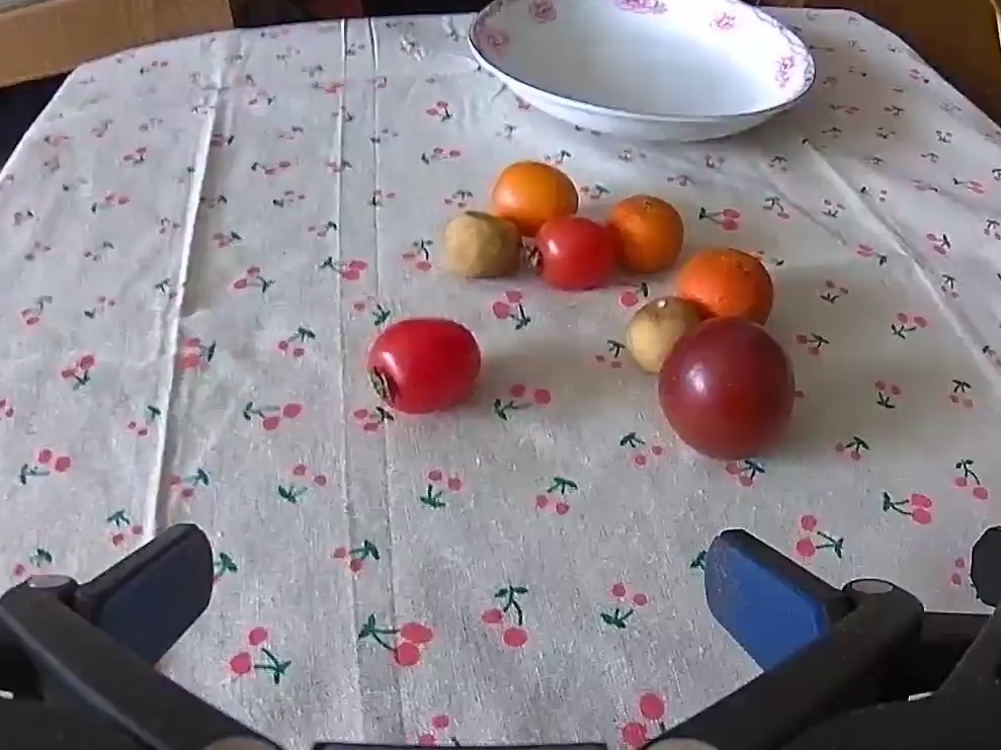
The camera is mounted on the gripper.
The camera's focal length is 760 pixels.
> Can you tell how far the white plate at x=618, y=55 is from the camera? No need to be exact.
41 cm
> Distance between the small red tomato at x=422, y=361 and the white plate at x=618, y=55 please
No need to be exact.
28 cm
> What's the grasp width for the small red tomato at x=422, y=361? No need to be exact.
3 cm
